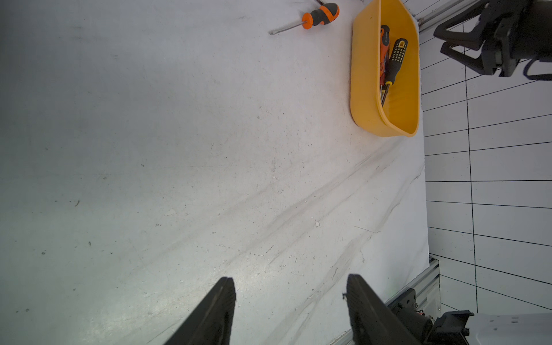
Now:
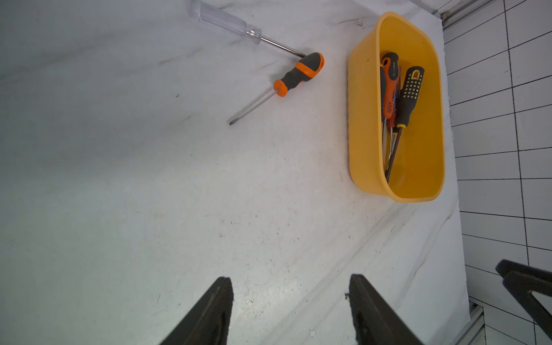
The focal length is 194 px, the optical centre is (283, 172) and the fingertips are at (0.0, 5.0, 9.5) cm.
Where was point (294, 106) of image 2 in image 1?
[314, 42]
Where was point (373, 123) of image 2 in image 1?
[373, 68]
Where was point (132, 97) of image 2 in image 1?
out of view
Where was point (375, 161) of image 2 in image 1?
[374, 94]
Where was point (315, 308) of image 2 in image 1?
[320, 205]
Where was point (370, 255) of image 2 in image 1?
[360, 181]
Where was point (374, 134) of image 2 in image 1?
[373, 76]
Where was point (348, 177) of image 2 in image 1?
[348, 113]
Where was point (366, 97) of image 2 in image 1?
[368, 45]
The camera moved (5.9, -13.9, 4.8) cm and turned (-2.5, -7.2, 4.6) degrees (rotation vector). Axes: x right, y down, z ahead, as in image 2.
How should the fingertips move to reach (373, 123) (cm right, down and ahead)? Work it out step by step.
In image 1: (373, 68)
Lens distortion: small
With the camera's turn undone = (373, 68) rotated by (2.5, 7.2, -4.6) degrees = (397, 40)
Disparity in y = 40 - 123 = -83 px
Pixels from centre = 40 - 172 = -132 px
Depth = (focal length × move down - pixels from centre × move ahead) / disparity = (194 × (-13.9) - (-132) × 4.8) / (-83) = (-2696.6 - (-633.6)) / (-83) = -2063 / (-83) = 24.9 cm
Right of the camera ≈ 11.5 cm
Down from the camera ≈ -5.9 cm
Offset = (right, down, depth) - fingertips = (11.5, -5.9, 24.9) - (0.0, 5.0, 9.5) = (11.5, -10.9, 15.4) cm
Is that point where the fingertips would close? no
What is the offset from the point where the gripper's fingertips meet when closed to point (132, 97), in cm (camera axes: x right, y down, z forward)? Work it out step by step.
In image 1: out of view, so can't triangulate
Estimated depth ≈ 17.2 cm
Right of the camera ≈ -13.4 cm
Down from the camera ≈ -6.3 cm
Offset = (right, down, depth) - fingertips = (-13.4, -6.3, 17.2) - (0.0, 5.0, 9.5) = (-13.4, -11.3, 7.7) cm
Is that point where the fingertips would close? no
